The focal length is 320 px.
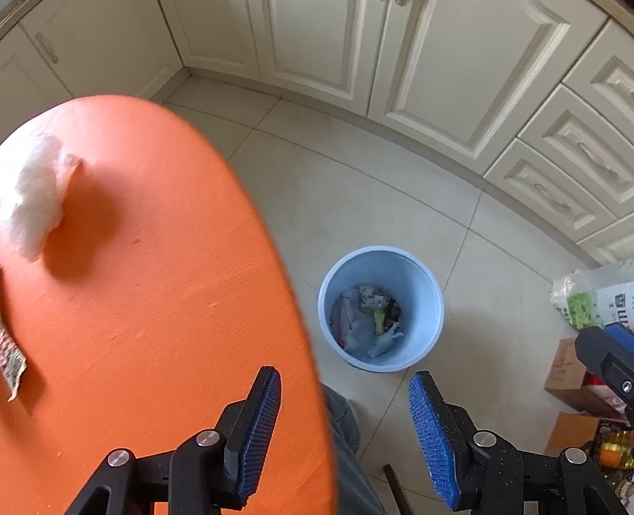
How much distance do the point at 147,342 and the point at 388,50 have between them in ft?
2.776

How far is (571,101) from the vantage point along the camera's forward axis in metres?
0.508

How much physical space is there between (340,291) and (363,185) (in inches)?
16.07

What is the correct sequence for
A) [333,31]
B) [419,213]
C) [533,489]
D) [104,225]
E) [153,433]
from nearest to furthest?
[533,489] < [153,433] < [104,225] < [333,31] < [419,213]

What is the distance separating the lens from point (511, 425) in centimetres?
77.5

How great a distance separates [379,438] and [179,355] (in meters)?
0.790

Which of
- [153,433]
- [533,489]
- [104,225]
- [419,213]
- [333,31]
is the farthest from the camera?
[419,213]

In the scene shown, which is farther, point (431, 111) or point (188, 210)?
point (431, 111)

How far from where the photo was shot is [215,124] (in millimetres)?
1110

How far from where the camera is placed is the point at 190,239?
19.3cm

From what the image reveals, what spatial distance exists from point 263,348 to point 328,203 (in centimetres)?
85.6

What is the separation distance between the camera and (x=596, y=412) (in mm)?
699

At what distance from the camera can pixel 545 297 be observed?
89.9 centimetres

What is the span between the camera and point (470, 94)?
0.695 m

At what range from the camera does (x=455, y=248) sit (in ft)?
3.116

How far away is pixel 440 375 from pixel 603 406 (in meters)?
0.604

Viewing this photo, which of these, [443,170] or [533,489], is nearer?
[533,489]

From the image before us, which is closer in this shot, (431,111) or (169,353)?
(169,353)

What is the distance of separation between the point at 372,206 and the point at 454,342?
1.578 feet

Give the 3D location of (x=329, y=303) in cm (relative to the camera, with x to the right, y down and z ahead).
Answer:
(2.7, 9.8, 69.2)

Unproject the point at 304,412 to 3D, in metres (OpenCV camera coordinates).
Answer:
(-0.008, 0.083, 0.162)

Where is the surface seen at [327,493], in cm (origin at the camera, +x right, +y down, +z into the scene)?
(0.4, 13.0, 14.6)

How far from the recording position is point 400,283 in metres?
0.787
